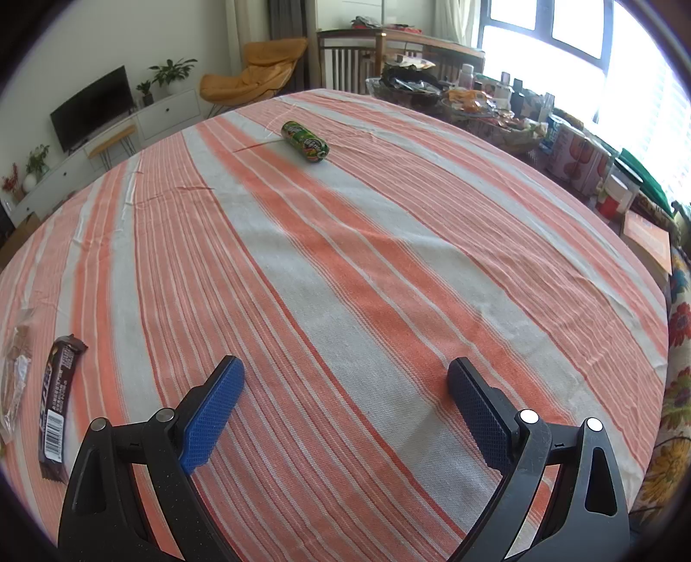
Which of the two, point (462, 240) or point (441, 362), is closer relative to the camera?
point (441, 362)

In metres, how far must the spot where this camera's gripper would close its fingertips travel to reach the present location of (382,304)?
0.034

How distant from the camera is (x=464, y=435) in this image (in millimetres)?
94

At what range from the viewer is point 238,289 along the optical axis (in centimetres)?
14.3

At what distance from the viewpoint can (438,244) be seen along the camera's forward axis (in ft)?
0.528

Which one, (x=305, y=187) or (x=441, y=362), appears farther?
(x=305, y=187)

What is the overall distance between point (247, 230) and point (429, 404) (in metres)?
0.154

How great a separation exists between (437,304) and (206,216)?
17.9cm

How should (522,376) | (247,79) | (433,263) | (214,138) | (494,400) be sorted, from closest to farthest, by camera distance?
(494,400) → (522,376) → (433,263) → (214,138) → (247,79)

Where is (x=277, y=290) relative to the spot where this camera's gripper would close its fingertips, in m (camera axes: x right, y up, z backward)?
(-0.036, 0.034, -0.013)

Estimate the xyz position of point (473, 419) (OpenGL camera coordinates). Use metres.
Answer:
(0.049, -0.050, -0.081)

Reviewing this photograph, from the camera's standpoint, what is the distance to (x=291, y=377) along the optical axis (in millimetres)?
113

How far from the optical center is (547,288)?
13.8cm

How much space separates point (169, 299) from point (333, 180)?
6.05 inches

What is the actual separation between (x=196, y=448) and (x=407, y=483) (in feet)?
0.261

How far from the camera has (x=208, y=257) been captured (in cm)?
15.9

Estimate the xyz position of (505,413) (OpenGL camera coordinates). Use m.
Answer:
(0.052, -0.041, -0.066)

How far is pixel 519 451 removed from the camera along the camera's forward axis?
0.051 m

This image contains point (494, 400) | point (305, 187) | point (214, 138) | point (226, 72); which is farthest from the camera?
point (226, 72)

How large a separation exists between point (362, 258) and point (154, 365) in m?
0.134

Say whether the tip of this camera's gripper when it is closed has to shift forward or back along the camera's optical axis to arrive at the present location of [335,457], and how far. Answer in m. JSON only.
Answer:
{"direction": "back", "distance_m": 0.038}

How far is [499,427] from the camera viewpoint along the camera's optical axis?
0.063 meters

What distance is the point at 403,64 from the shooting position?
1.190 metres

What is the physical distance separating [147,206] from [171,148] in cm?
17.4

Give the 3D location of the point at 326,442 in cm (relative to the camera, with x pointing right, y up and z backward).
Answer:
(-0.6, -6.4, -9.6)

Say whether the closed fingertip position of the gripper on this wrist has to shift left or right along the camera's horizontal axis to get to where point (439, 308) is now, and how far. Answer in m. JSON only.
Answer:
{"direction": "right", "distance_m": 0.050}

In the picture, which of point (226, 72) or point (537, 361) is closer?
point (537, 361)
